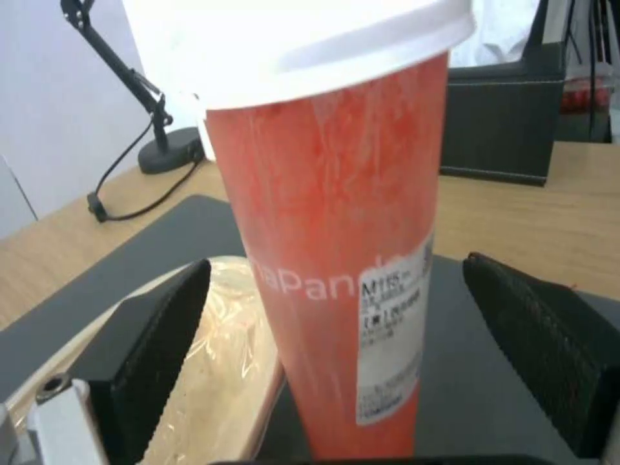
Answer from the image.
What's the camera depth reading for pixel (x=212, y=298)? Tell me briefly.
Its depth is about 8.7 in.

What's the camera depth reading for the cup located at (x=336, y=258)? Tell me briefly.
Its depth is about 3.3 in.

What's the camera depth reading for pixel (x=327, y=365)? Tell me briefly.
Its depth is about 4.3 in.

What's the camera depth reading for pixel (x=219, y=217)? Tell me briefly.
Its depth is about 17.1 in.

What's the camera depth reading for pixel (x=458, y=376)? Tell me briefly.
Its depth is about 8.4 in.

